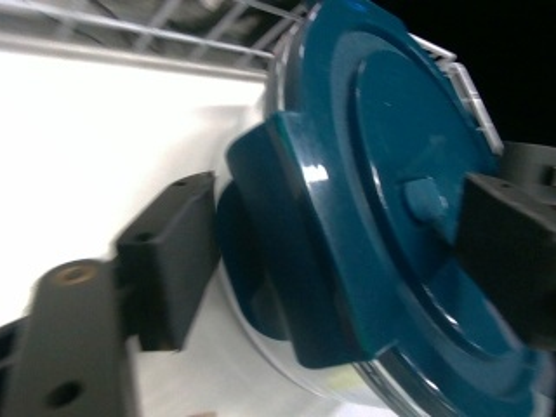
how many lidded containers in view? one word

One

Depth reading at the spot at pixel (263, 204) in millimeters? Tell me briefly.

78 millimetres, roughly.

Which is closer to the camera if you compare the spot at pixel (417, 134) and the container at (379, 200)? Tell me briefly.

The container at (379, 200), it seems.

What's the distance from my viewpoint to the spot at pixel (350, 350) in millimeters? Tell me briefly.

I'd say 74 millimetres.

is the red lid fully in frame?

No red lid, it's blue

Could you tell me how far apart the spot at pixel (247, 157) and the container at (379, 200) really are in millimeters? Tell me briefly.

Just about 32 millimetres.

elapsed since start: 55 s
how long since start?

55 s

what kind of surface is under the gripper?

It's a plain, pale surface with a metal wire rack along its far edge.

